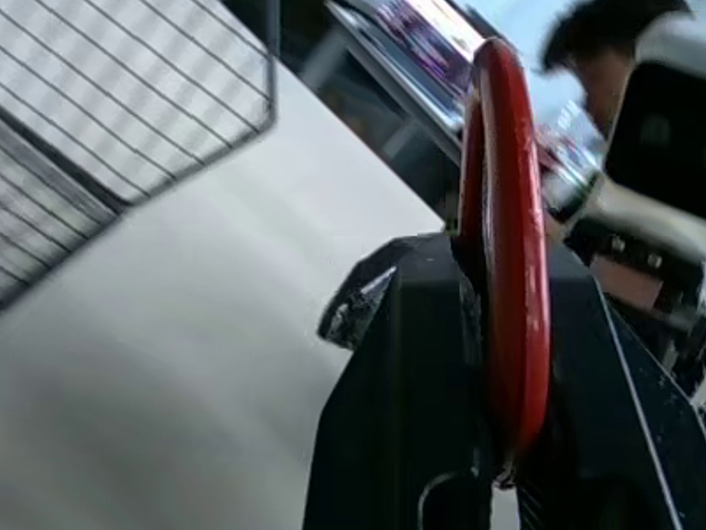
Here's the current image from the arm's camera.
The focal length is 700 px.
what depth is pixel column 449, row 312 at
(A) 4 cm
(B) 7 cm
(C) 2 cm
(D) 12 cm
=> B
Quick one: depth of pixel column 231, row 407?
(A) 48 cm
(B) 25 cm
=> B
Pixel column 502, row 463 is it farther from camera than pixel column 629, row 316?
(A) No
(B) Yes
=> A
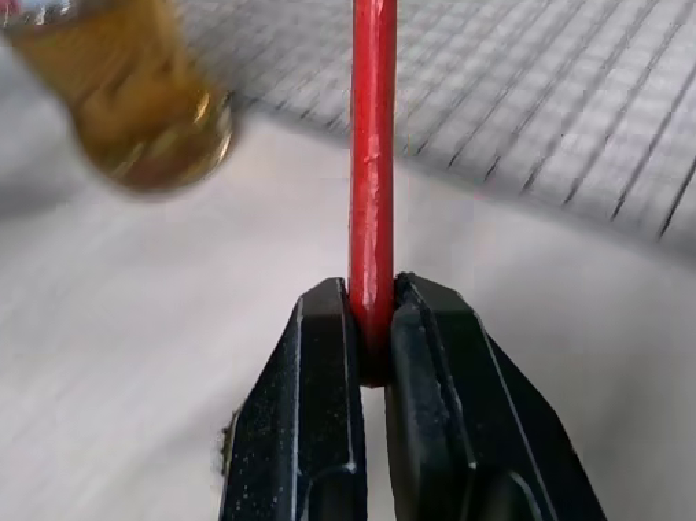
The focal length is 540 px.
what depth is pixel column 437, row 4 at
(A) 14 cm
(B) 44 cm
(C) 25 cm
(D) 8 cm
=> C
Quick one: depth of pixel column 212, row 317?
(A) 8 cm
(B) 17 cm
(C) 12 cm
=> B
Pixel column 315, row 433 is it farther from camera than pixel column 8, row 165?
(A) No
(B) Yes
=> A
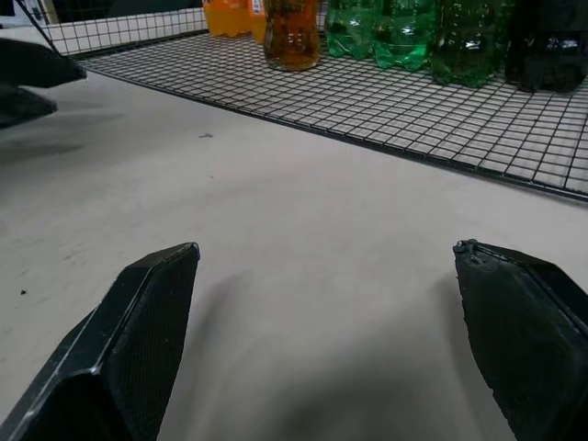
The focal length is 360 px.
what depth is pixel column 463, row 243 at
(A) 10 cm
(B) 6 cm
=> A
Quick one: depth of pixel column 556, row 225?
(A) 8 cm
(B) 15 cm
=> B
Pixel column 551, row 90 is it farther from camera than pixel column 107, row 38?
(A) No
(B) Yes
=> A
